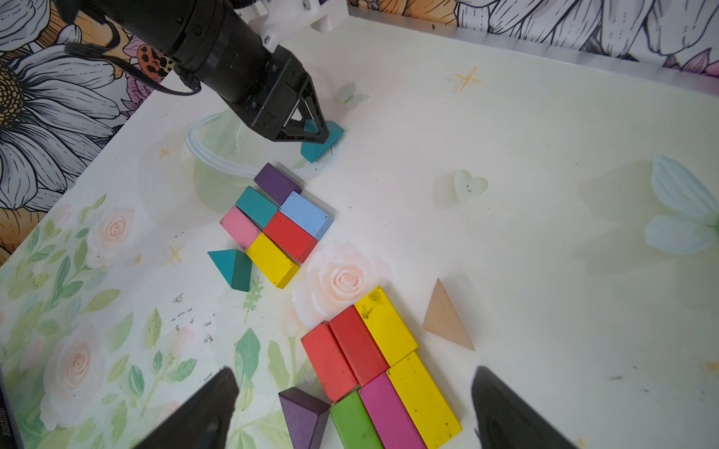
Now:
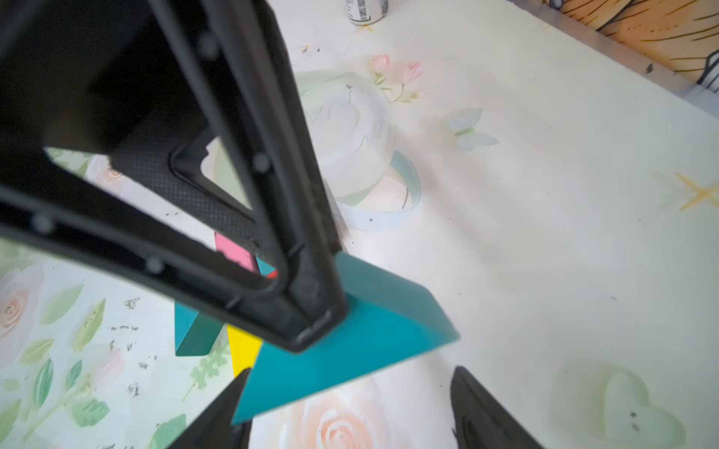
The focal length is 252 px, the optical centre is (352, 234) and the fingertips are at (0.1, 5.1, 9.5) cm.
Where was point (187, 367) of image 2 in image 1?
[239, 305]
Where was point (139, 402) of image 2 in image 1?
[215, 342]
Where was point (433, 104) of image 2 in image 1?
[328, 90]
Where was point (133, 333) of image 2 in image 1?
[189, 313]
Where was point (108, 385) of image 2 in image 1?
[188, 349]
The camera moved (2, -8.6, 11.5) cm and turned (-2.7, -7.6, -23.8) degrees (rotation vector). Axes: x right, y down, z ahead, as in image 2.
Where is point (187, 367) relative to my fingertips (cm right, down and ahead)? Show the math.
Same point in image 1: (239, 305)
Lens distortion: small
Corrected for the turn = (239, 305) rotated by (2.7, 7.6, 23.8) degrees = (262, 248)
Disparity in y = 248 - 367 = -119 px
Pixels from centre = 248 - 234 = 14 px
Depth = (focal length · move down - pixels from centre · move ahead) / disparity = (252 · (-8.6) - 14 · 11.5) / (-119) = (-2167.2 - 161) / (-119) = -2328.2 / (-119) = 19.6 cm
Right of the camera ≈ -12.9 cm
Down from the camera ≈ 9.7 cm
Offset = (right, down, depth) - fingertips = (-12.9, 9.7, 19.6) - (0.1, 5.1, 9.5) = (-13.0, 4.6, 10.1) cm
Would closing now pinch that exact spot? no
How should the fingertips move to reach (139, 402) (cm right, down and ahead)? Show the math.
Same point in image 1: (215, 342)
Lens distortion: small
Corrected for the turn = (215, 342) rotated by (2.7, 7.6, 23.8) degrees = (230, 269)
Disparity in y = 269 - 402 = -133 px
Pixels from centre = 269 - 234 = 35 px
Depth = (focal length · move down - pixels from centre · move ahead) / disparity = (252 · (-8.6) - 35 · 11.5) / (-133) = (-2167.2 - 402.5) / (-133) = -2569.7 / (-133) = 19.3 cm
Right of the camera ≈ -16.5 cm
Down from the camera ≈ 12.0 cm
Offset = (right, down, depth) - fingertips = (-16.5, 12.0, 19.3) - (0.1, 5.1, 9.5) = (-16.6, 6.9, 9.8) cm
Would closing now pinch that exact spot? no
